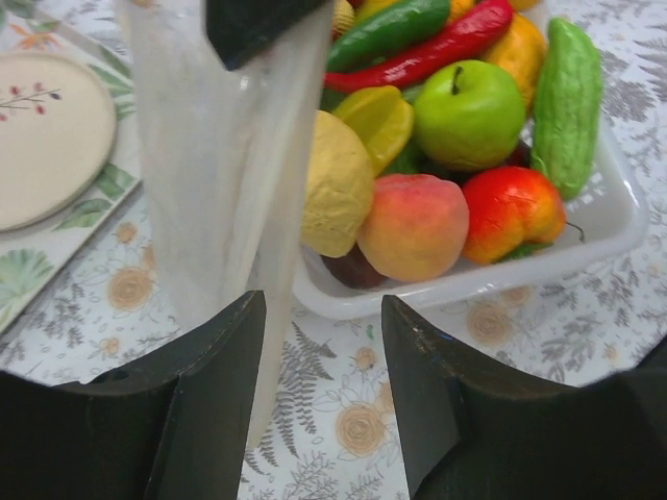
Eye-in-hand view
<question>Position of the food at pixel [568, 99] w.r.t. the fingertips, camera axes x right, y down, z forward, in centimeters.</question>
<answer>(17.5, -12.8, 14.0)</answer>
